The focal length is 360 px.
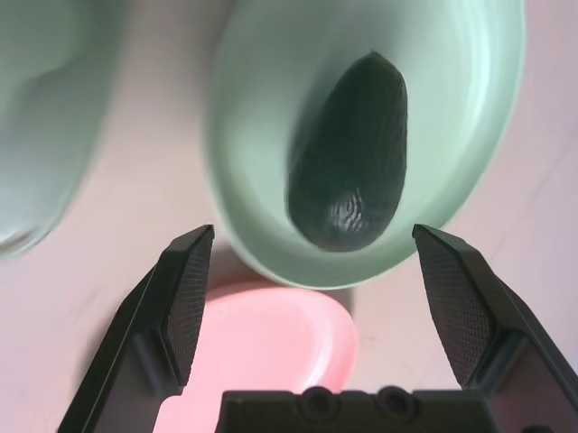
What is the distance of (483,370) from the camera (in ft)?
0.27

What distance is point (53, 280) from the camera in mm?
159

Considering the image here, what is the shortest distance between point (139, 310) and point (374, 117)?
10.7cm

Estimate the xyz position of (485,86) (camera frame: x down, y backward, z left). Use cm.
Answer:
(-7.3, -19.9, -11.4)

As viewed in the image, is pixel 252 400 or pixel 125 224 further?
pixel 125 224

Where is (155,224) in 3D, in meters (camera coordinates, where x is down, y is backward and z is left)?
(0.004, -0.166, 0.060)

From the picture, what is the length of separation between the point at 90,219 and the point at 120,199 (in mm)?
15

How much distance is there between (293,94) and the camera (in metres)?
0.16

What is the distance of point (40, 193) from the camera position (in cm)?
13.8

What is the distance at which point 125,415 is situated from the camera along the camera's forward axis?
7.3cm

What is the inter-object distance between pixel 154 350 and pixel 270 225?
0.384 feet

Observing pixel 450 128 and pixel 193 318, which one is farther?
pixel 450 128

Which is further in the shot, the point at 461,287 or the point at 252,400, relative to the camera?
the point at 461,287

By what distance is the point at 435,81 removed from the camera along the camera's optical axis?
184 mm

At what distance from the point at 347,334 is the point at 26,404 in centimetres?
19.3

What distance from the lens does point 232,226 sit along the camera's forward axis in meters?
0.18

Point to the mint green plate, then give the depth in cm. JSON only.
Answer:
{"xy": [470, 136], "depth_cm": 21.3}

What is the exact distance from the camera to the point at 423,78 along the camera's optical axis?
0.593 ft

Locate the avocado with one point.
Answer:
(347, 162)
